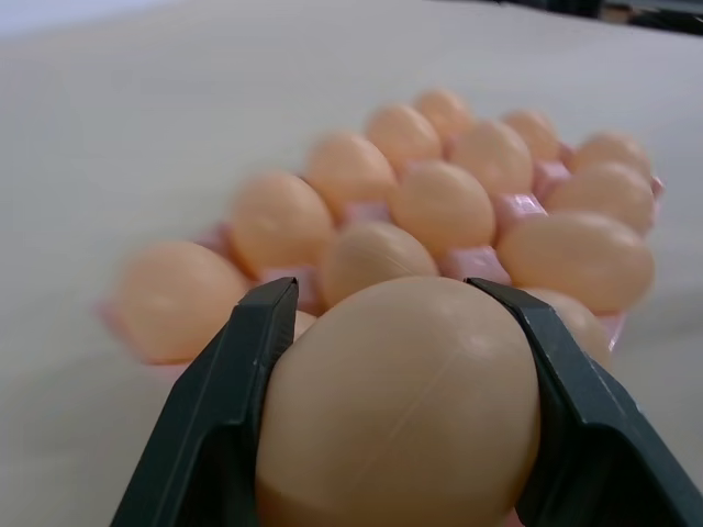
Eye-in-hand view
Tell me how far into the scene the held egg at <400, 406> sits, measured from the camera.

0.059 meters.

